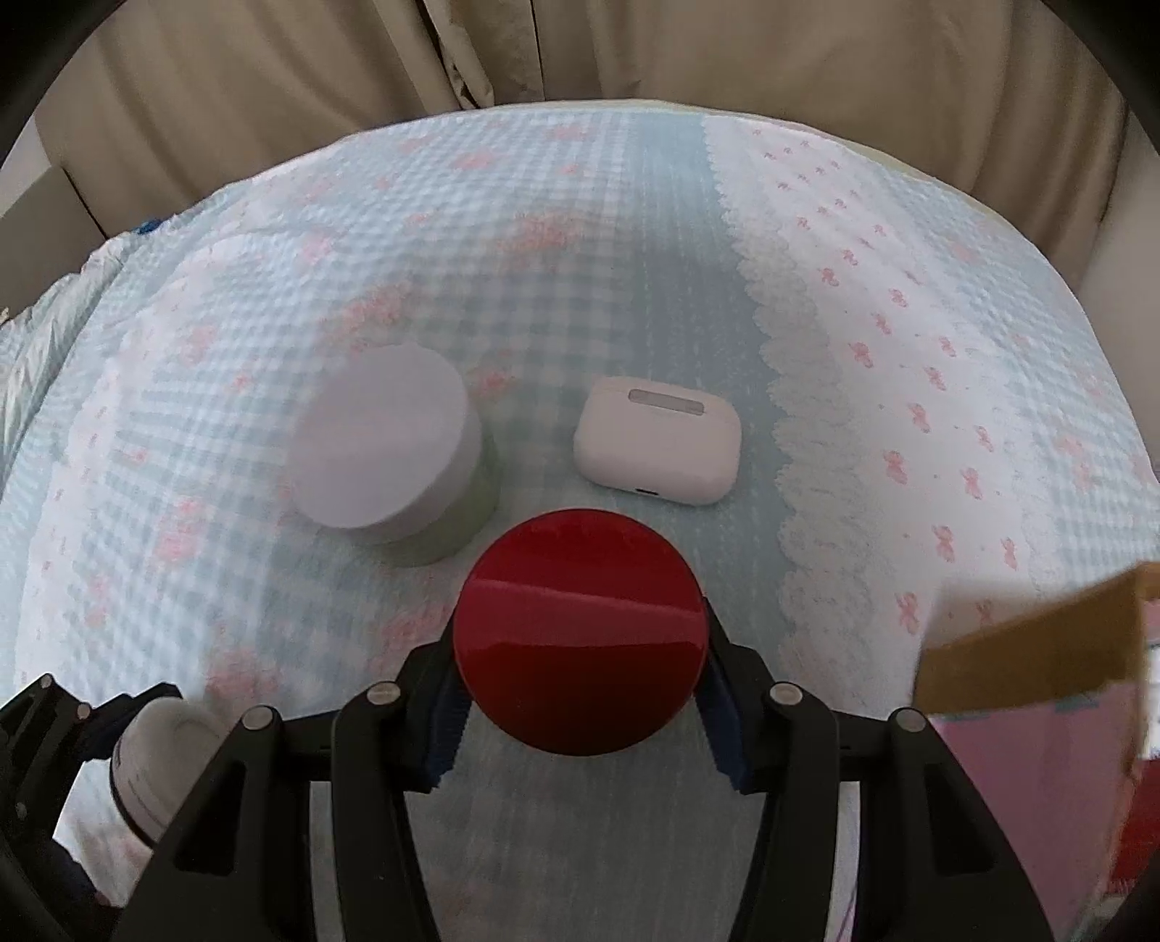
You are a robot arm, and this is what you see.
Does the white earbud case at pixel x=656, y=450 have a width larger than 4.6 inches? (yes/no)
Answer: no
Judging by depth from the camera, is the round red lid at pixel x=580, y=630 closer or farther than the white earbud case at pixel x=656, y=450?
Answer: closer
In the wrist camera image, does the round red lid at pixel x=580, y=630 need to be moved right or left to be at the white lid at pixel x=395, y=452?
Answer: left
